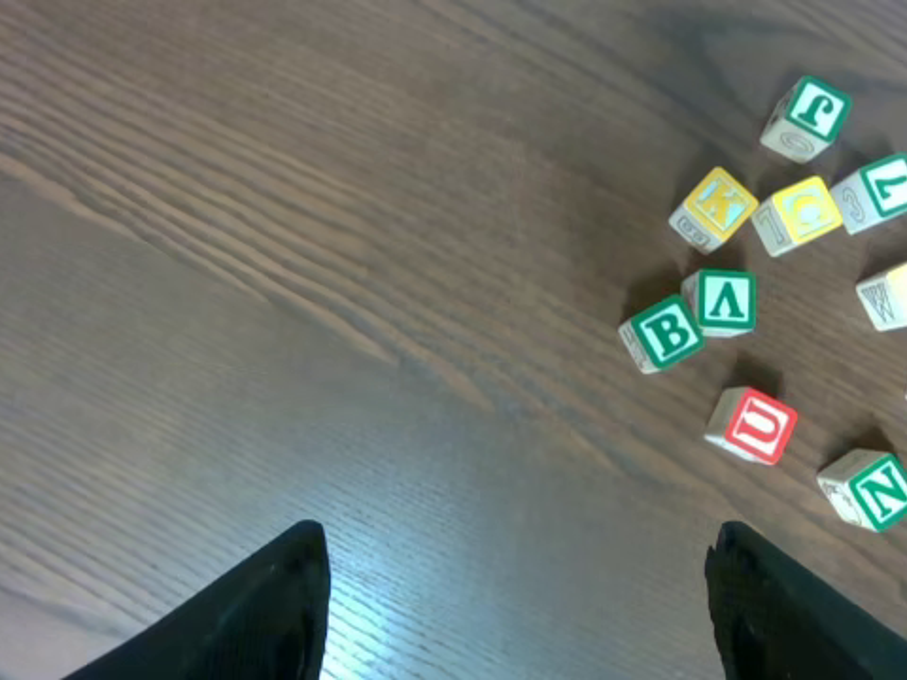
The true width of the cube @ 809,114 is 34 mm.
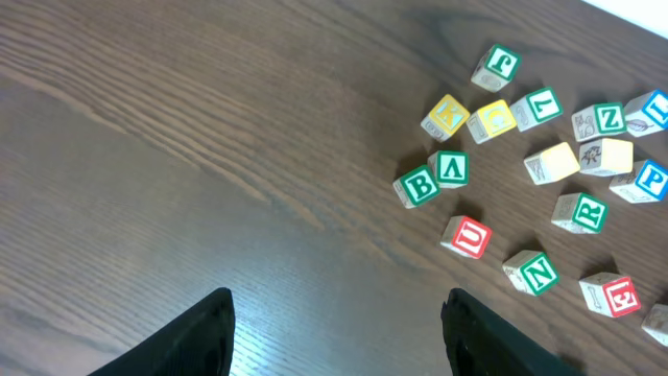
The true width of the block @ 467,234 is 38 mm.
